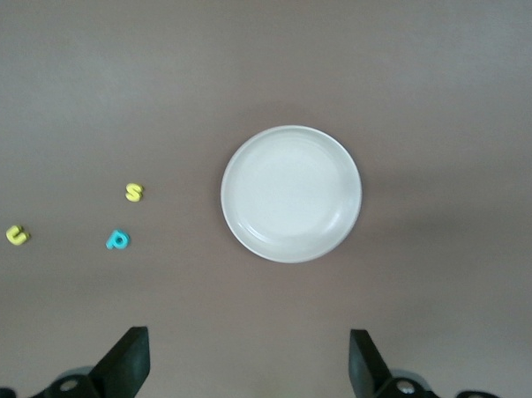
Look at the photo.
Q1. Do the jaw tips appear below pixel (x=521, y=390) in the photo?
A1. no

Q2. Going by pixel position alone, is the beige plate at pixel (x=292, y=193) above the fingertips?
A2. yes

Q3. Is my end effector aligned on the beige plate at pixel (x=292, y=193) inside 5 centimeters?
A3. no

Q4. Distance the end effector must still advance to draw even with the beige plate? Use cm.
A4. 34.5 centimeters

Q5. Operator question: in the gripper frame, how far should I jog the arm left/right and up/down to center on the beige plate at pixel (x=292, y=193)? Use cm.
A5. right: 4.0 centimeters and up: 4.9 centimeters

